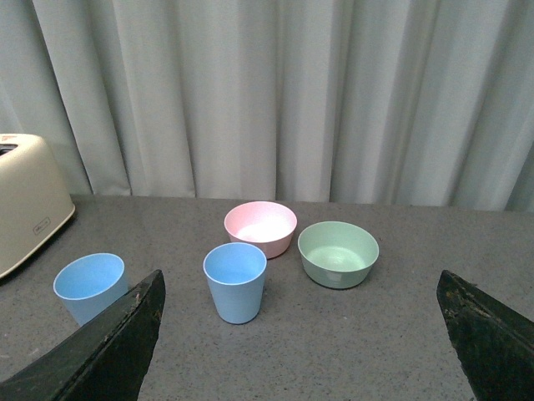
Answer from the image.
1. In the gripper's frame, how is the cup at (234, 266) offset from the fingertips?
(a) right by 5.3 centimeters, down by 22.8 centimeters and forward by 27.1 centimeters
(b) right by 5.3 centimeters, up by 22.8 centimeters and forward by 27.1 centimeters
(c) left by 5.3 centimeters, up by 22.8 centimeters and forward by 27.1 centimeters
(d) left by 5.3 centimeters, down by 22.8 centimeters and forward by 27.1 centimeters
(d) left by 5.3 centimeters, down by 22.8 centimeters and forward by 27.1 centimeters
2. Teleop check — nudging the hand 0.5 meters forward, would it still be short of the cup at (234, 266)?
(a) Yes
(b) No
(b) No
